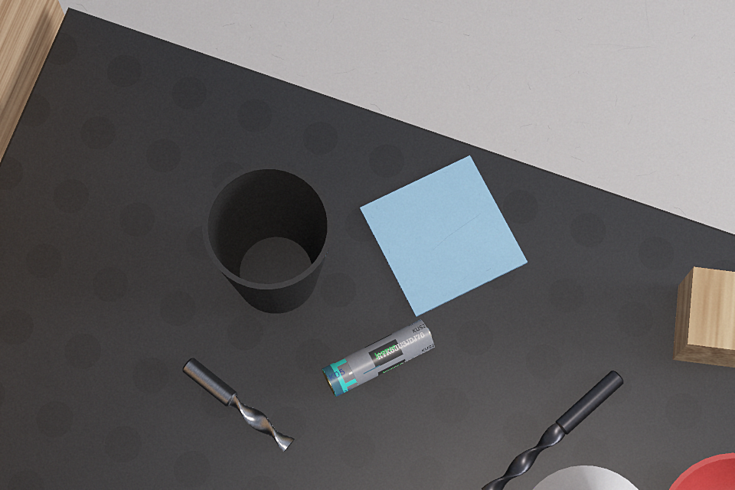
Please tell me the depth of the battery at column 378, row 357 as seen from the camera. Answer in centimetres. Return JSON. Answer: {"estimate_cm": 94.6}
Please tell me the depth of the point at column 475, row 138 as seen from the camera. Answer in centimetres. Return JSON. Answer: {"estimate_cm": 191.8}
Please tell me the depth of the point at column 237, row 252 as seen from the camera. Answer in centimetres. Return JSON. Answer: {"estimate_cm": 96.0}
